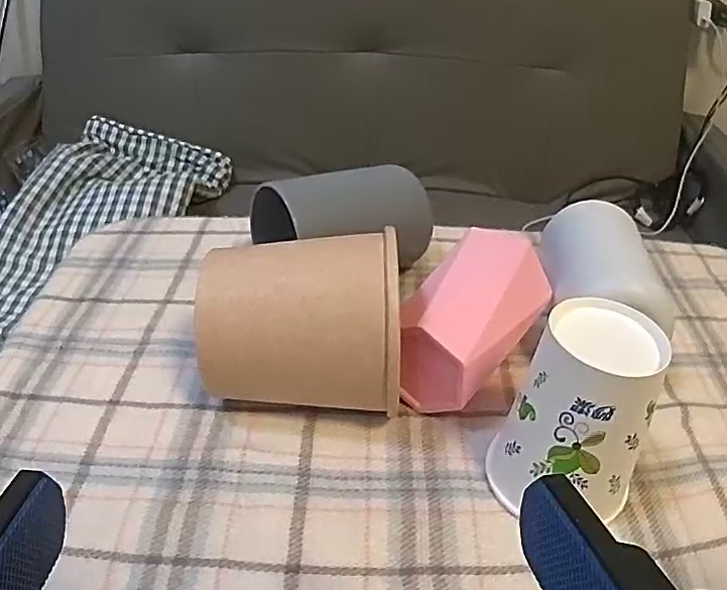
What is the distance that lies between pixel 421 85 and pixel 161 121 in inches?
17.37

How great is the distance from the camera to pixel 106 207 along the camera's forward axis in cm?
79.0

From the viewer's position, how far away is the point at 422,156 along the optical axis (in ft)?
3.360

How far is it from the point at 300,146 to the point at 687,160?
2.267ft

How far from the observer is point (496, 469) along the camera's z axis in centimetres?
26.6

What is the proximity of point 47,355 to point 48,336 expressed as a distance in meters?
0.018

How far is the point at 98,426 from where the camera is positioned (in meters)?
0.277

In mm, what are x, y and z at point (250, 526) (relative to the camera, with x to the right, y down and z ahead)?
(-45, 95, 239)

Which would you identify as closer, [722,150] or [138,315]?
[138,315]

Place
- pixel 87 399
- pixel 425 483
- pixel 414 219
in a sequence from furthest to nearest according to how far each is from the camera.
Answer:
pixel 414 219, pixel 87 399, pixel 425 483

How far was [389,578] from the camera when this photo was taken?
8.80 inches

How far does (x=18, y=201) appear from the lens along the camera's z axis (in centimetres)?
76.2

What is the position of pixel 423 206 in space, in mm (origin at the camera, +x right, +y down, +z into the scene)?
(39, -56, 390)

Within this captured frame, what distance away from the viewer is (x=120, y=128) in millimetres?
959

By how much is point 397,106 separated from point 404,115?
19mm

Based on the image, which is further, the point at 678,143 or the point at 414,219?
the point at 678,143

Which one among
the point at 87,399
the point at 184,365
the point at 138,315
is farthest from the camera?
the point at 138,315

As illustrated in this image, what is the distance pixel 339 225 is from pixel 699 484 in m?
0.244

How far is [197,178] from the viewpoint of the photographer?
898mm

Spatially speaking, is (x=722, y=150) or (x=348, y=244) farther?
(x=722, y=150)

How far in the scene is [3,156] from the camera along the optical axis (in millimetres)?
906

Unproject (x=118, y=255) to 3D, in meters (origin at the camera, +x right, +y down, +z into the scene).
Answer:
(-0.173, -0.029, 0.416)

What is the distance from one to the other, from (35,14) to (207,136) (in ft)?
1.514
